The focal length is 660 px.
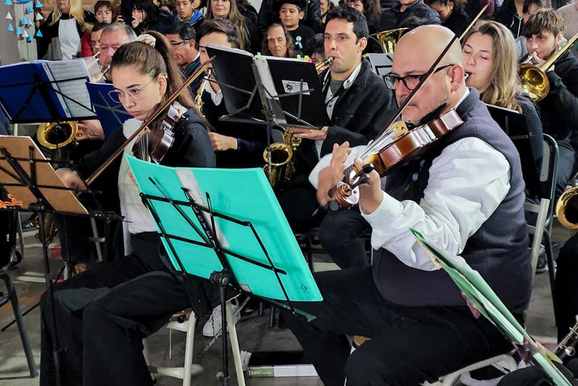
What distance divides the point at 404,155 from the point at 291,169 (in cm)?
160

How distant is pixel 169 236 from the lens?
1.86 m

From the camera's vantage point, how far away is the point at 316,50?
13.6 feet

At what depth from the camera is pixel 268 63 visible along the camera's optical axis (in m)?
2.63

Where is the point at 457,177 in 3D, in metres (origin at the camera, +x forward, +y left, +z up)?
(1.60, -0.41, 0.04)

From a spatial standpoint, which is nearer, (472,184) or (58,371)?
(472,184)

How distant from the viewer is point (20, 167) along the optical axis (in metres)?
2.05

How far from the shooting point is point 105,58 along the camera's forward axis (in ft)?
12.3

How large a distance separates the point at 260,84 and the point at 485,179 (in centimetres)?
135

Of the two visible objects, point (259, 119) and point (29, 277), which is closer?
point (259, 119)

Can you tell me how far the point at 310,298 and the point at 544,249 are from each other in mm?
2171

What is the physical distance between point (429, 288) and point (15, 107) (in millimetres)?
2151

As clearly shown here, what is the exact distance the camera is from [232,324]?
2.17m

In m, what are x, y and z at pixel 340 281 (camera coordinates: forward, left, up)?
(1.98, -0.15, -0.27)

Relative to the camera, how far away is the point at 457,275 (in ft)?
3.18

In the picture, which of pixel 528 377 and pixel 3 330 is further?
pixel 3 330

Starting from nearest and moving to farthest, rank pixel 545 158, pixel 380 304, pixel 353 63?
pixel 380 304
pixel 545 158
pixel 353 63

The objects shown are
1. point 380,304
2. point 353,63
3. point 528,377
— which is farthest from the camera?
point 353,63

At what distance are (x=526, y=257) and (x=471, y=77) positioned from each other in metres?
1.25

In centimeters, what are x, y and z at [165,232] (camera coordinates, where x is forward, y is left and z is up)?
(189, 35, -11)

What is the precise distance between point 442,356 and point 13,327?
7.00ft

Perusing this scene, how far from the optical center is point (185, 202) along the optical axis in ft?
5.46

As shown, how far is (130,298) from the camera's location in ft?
6.73
